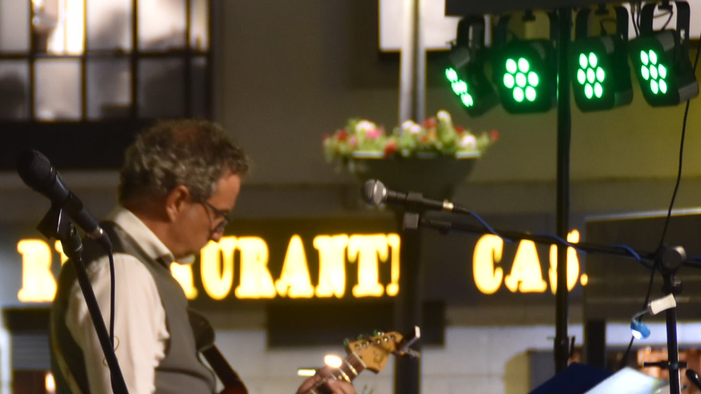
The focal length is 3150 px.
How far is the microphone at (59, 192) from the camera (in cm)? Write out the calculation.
Edge pixels: (25, 150), (95, 237)
Actual size across the line of sight: about 18.8 cm
Apparent size = sqrt((95 - 25)^2 + (237 - 150)^2) = 112 px
Depth = focal length * actual size / apparent size = 3150 * 18.8 / 112 = 528.8 cm
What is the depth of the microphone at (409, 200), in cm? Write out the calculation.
Edge pixels: (364, 182), (468, 213)
Actual size across the line of sight: about 25.1 cm
Apparent size = sqrt((468 - 364)^2 + (213 - 182)^2) = 109 px
Depth = focal length * actual size / apparent size = 3150 * 25.1 / 109 = 725.4 cm
